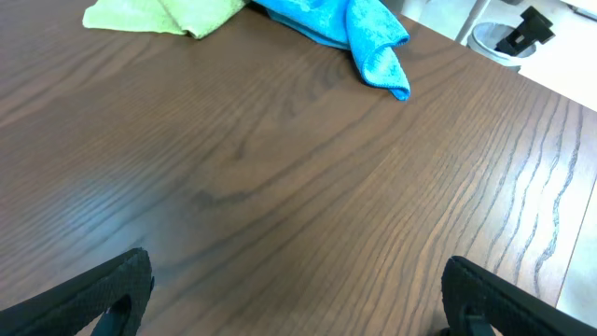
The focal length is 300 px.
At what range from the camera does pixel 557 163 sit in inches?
12.19

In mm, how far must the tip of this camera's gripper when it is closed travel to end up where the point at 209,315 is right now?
140

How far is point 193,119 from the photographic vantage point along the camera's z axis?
298 mm

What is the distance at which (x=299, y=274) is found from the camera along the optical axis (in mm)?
224

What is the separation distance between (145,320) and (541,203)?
13.61 inches

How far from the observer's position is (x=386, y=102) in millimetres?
338

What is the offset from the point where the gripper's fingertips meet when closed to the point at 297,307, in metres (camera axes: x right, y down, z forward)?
(0.001, 0.064, 0.117)

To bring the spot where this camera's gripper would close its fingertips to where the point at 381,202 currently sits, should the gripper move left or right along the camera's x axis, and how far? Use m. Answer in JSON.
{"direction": "right", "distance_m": 0.076}

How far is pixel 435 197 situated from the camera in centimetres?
27.3

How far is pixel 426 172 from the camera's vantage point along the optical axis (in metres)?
0.288

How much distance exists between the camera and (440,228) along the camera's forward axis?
256 millimetres

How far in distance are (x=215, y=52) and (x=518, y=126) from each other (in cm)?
35.8

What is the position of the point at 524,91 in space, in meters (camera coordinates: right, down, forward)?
(0.284, -0.093, 0.372)

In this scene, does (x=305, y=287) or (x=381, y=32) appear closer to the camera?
(x=305, y=287)

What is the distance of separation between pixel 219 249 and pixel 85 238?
0.100m

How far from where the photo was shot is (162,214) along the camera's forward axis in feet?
0.789

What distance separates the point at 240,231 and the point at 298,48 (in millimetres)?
248

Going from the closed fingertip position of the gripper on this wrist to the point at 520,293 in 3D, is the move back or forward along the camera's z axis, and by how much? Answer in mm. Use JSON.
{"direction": "back", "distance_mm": 26}

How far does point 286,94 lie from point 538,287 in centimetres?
28.1

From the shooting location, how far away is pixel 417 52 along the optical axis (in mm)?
397

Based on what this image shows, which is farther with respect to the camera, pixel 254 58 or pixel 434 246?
pixel 254 58

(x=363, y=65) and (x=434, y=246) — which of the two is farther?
(x=363, y=65)

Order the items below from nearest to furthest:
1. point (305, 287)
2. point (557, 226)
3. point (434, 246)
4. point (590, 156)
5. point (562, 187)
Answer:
point (305, 287) < point (434, 246) < point (557, 226) < point (562, 187) < point (590, 156)

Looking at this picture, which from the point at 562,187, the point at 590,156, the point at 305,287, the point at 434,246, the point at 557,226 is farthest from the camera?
the point at 590,156

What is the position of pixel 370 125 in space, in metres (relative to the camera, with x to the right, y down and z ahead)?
(0.078, -0.043, 0.315)

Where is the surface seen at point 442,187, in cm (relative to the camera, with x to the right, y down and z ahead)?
(13.7, 1.9, 28.1)

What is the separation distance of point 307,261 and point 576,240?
0.781 ft
